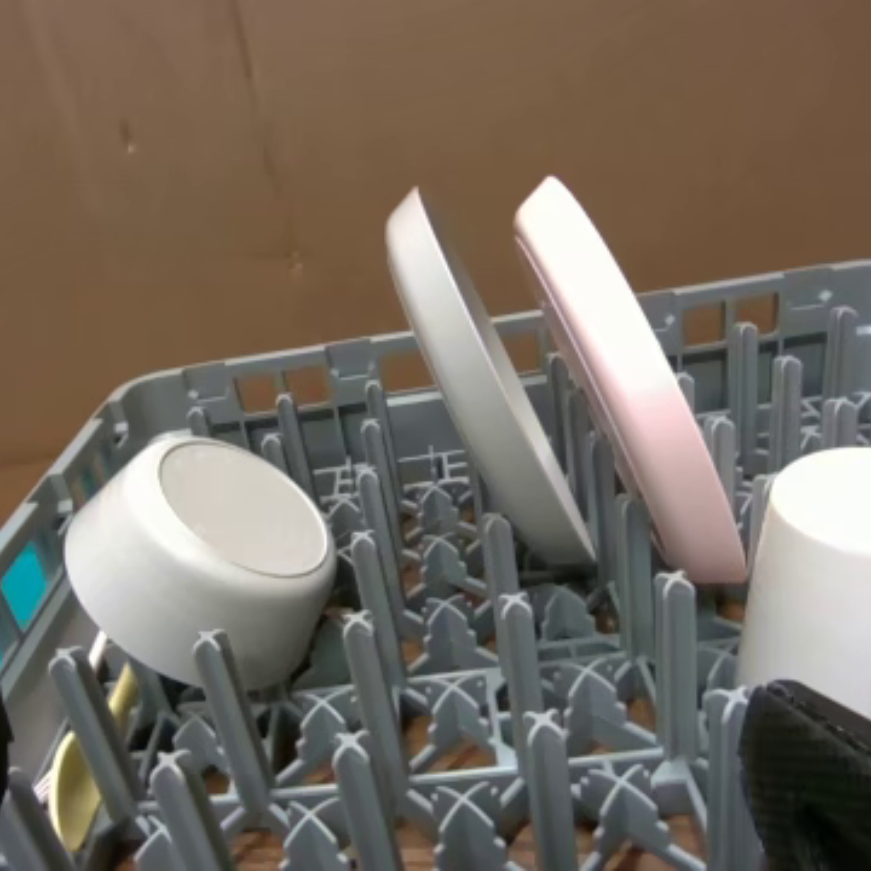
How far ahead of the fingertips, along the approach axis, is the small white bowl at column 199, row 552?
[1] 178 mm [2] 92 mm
1

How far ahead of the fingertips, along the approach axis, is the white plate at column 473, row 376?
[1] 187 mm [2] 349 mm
1

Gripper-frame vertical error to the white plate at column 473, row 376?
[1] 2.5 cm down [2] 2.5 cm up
1

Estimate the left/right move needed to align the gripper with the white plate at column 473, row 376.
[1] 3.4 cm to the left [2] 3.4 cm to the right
2

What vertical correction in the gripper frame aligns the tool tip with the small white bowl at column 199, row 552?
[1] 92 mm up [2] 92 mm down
2

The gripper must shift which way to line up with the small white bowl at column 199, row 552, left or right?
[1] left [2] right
1

